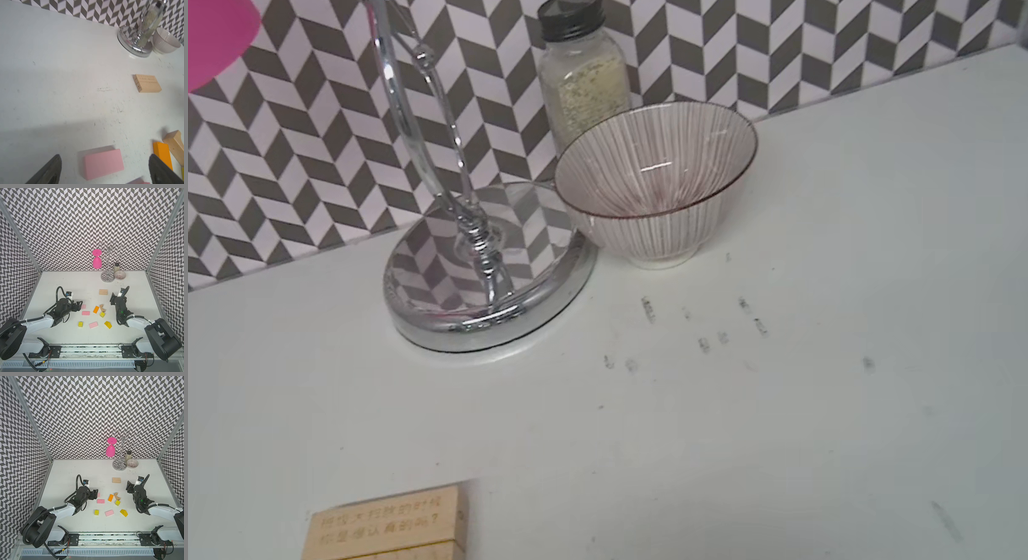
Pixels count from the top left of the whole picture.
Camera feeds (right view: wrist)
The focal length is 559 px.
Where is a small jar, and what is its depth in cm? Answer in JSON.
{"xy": [582, 73], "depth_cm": 35.8}
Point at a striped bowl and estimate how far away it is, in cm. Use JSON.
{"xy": [656, 186], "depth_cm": 36.9}
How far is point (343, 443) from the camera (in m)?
0.32
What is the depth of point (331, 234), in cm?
49.6
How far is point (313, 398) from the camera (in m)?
0.35
